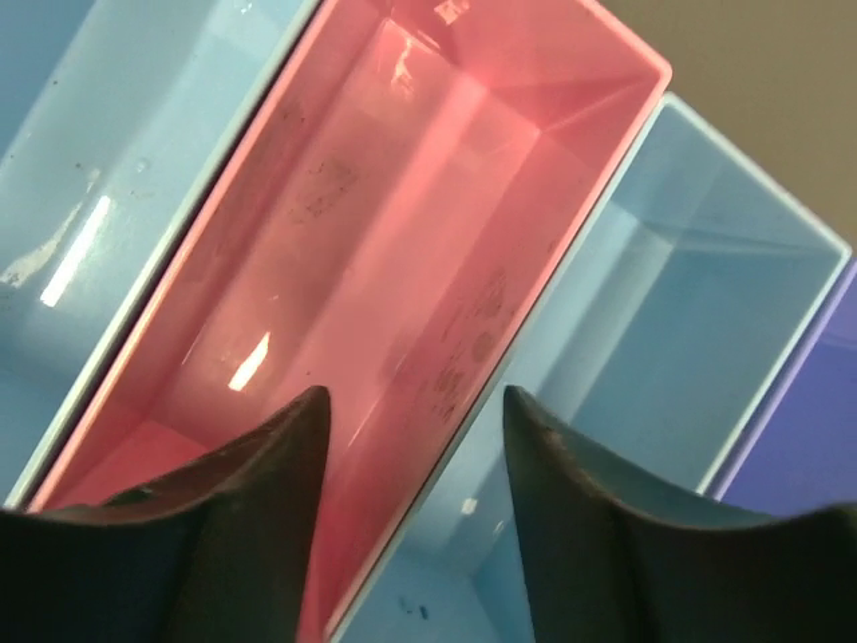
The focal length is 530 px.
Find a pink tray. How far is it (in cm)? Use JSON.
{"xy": [433, 146], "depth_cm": 18.2}
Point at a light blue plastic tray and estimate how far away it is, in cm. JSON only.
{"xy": [129, 94], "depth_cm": 16.0}
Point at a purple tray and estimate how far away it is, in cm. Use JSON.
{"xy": [793, 465], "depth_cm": 19.8}
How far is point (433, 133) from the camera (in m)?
0.181
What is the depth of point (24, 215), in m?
0.160
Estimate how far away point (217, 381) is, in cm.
17.8
